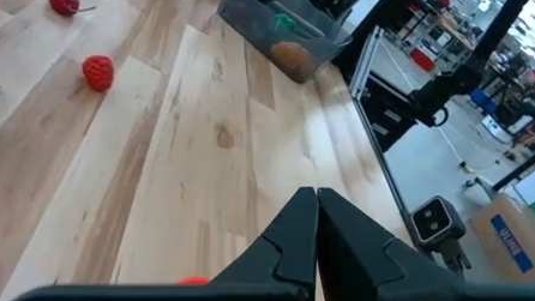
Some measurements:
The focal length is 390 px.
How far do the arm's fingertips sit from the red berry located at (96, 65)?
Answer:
26.2 cm
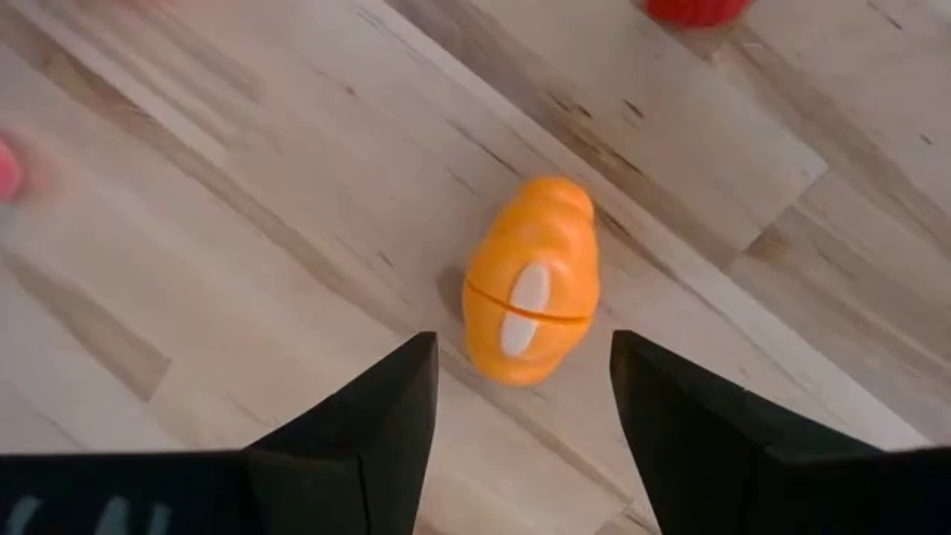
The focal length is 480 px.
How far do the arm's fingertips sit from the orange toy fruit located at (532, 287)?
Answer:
3.5 cm
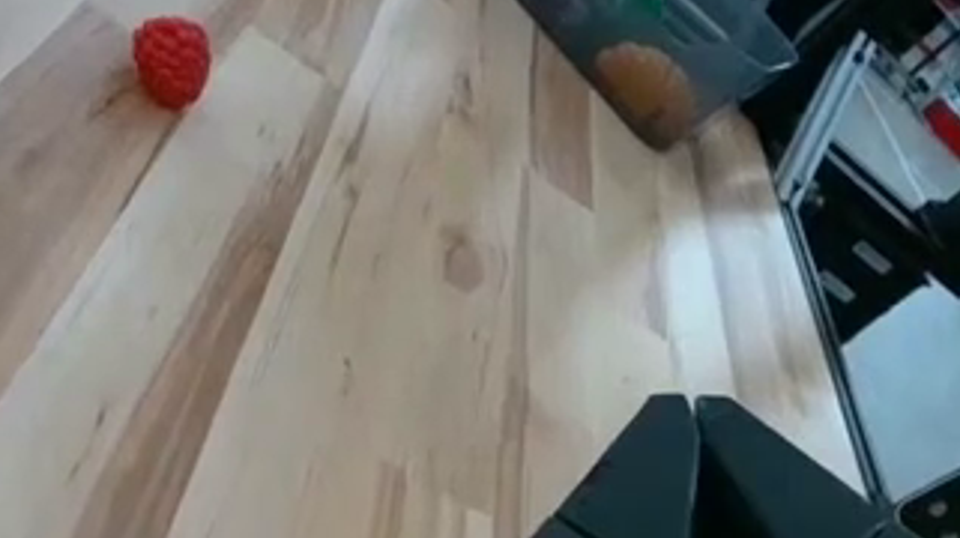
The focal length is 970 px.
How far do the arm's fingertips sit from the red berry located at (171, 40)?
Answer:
26.1 cm
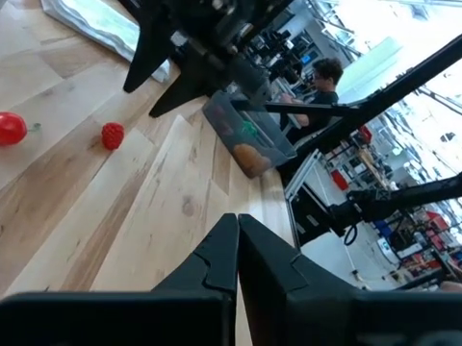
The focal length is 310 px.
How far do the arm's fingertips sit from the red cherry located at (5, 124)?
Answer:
20.4 cm
